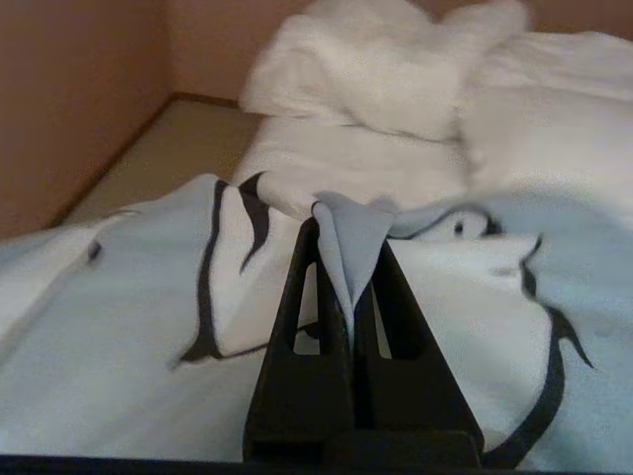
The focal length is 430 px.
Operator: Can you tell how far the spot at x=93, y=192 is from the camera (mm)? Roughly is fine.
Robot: 1653 mm
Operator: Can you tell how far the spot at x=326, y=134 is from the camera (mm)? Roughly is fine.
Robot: 1043 mm
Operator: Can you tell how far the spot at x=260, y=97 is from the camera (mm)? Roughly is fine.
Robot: 1056 mm
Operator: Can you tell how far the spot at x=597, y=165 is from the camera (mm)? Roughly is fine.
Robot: 830 mm
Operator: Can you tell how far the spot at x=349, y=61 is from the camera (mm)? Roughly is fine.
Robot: 916 mm
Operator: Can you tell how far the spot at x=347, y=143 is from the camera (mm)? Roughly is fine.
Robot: 1034 mm
